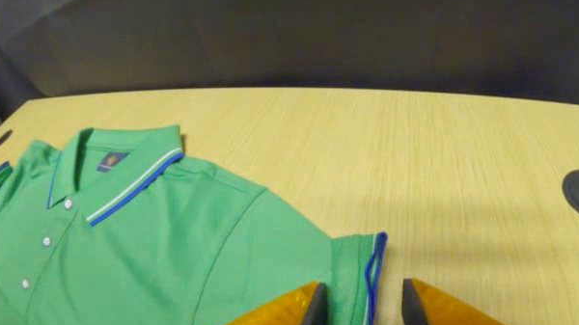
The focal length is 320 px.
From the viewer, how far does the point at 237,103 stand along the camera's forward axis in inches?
12.08

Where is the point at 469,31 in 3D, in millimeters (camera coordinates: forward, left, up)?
(221, -156, 136)

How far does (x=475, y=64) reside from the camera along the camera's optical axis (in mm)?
245

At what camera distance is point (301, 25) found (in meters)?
0.271

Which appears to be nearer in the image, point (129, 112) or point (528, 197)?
point (528, 197)

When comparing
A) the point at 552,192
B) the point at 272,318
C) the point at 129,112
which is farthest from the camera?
the point at 129,112

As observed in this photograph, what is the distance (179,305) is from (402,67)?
29.2 cm

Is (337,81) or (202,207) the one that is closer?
(202,207)

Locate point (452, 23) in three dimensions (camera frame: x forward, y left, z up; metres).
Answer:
(0.222, -0.138, 0.142)

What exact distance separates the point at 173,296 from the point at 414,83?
0.295m

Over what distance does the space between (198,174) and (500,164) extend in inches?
8.74

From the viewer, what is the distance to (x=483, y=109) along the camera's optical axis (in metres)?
0.231

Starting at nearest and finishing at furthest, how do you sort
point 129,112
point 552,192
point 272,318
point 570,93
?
1. point 272,318
2. point 552,192
3. point 570,93
4. point 129,112

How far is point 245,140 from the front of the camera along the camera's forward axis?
25.4 centimetres

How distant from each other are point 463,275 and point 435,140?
12.2 centimetres

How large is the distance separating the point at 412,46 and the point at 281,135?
15.4cm

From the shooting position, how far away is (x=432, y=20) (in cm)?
22.7

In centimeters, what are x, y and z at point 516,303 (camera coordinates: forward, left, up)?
(10.7, -10.6, -8.3)

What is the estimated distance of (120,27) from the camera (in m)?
0.327

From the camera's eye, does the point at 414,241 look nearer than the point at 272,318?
No

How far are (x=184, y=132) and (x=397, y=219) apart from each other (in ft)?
0.690

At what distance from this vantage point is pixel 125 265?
0.169 metres

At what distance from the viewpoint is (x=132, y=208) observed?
211mm
